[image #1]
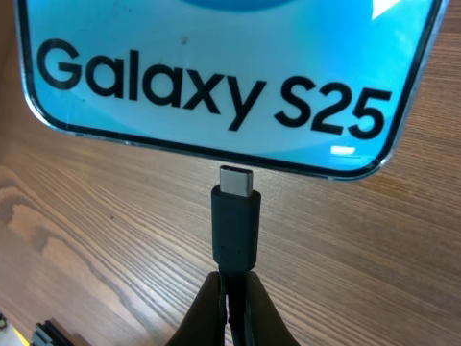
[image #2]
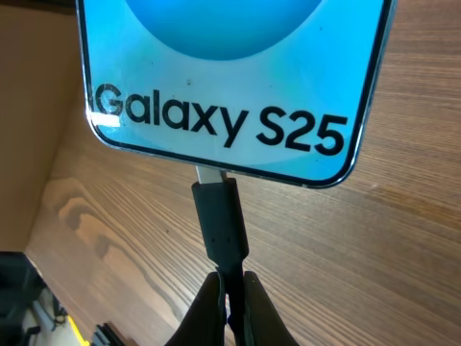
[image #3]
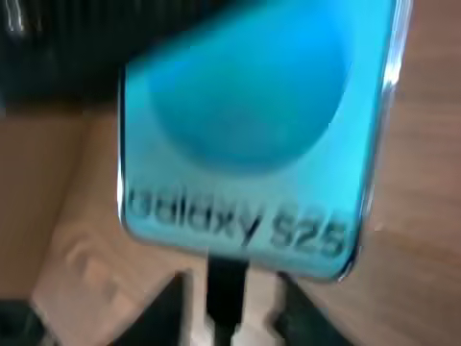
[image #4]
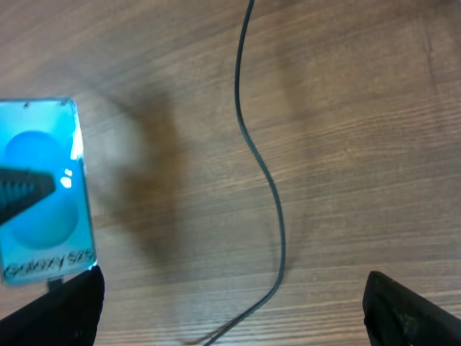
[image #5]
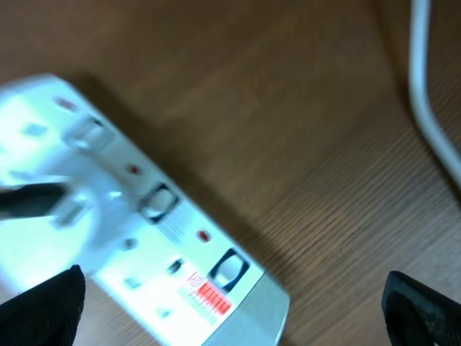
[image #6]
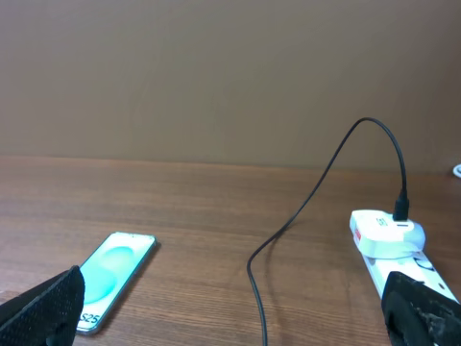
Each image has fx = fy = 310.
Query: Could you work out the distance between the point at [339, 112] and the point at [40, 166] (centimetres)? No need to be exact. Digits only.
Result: 63
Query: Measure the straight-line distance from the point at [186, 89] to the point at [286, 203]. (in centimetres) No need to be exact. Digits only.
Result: 29
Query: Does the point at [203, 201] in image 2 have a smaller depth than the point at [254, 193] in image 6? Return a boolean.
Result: True
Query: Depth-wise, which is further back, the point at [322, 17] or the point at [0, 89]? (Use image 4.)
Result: point at [0, 89]
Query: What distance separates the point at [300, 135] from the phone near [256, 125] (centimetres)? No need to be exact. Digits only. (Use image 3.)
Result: 1
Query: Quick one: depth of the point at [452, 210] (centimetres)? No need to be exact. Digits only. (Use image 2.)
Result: 27
